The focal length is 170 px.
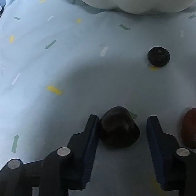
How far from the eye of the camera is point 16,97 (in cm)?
14.9

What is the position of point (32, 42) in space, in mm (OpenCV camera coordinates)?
(-81, -64, 189)

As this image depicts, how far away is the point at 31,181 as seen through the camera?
0.073 m

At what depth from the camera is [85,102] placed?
141 mm

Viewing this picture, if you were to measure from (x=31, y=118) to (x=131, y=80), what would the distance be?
9.3cm

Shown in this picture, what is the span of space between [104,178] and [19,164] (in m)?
0.058

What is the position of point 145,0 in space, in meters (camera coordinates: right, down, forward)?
(0.047, -0.100, 0.149)

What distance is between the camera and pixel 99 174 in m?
0.109

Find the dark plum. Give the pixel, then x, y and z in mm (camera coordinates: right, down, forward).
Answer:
(119,130), at (14, 21, 108)

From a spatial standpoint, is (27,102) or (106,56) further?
(106,56)

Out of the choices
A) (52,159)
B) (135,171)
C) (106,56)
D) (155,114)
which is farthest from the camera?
(106,56)

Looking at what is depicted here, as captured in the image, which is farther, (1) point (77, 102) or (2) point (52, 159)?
(1) point (77, 102)

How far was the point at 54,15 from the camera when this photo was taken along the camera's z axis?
0.219 meters

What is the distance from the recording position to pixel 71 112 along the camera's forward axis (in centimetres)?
13.6

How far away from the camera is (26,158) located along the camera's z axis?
0.118m

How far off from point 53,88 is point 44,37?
8.1cm

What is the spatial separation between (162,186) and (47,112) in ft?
0.340

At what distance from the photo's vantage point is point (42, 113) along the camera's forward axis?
138 mm
